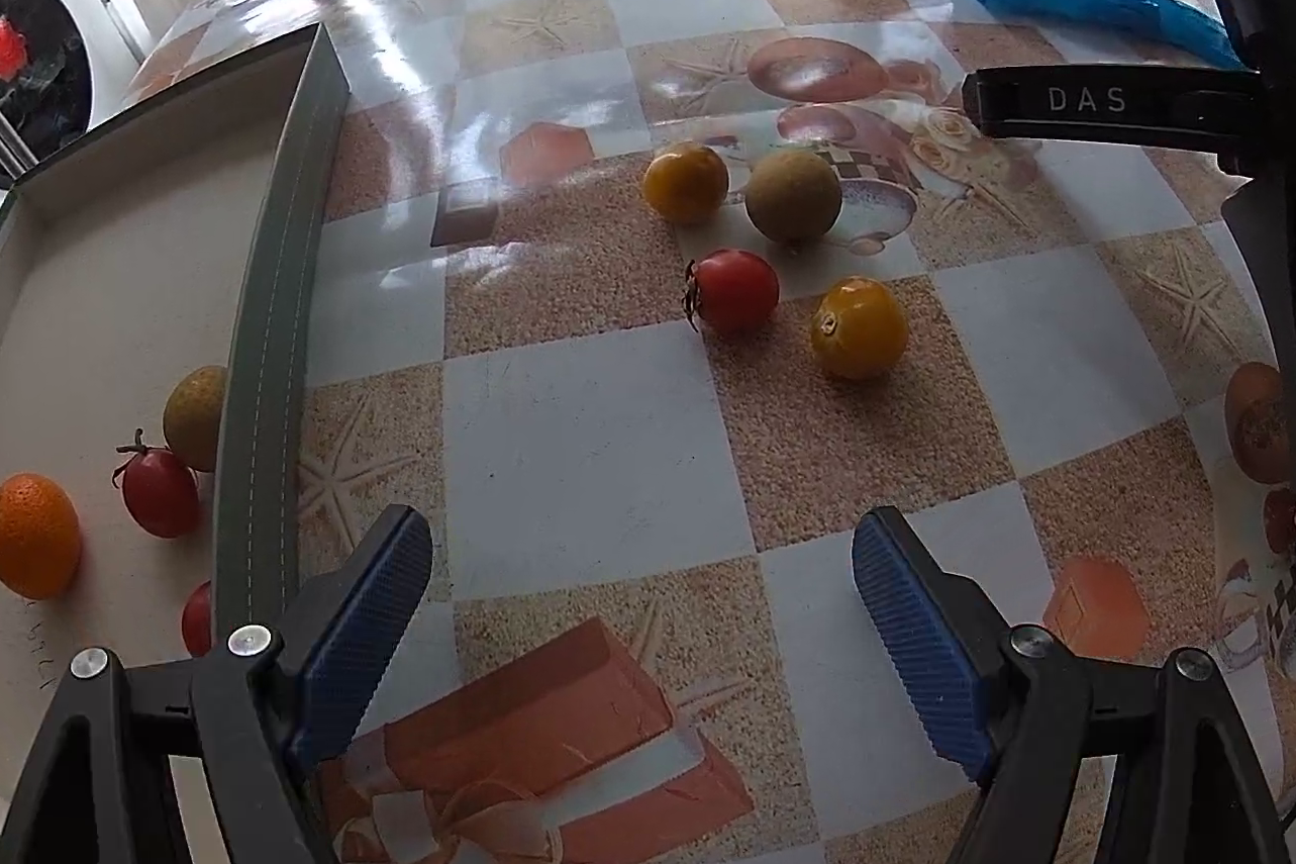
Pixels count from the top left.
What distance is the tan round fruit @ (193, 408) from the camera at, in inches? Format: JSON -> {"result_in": 4.9}
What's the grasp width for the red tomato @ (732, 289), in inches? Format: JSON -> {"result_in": 0.9}
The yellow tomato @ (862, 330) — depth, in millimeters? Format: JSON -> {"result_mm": 131}
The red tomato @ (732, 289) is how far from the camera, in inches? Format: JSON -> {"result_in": 5.6}
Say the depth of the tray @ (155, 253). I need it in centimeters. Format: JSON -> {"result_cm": 18.8}
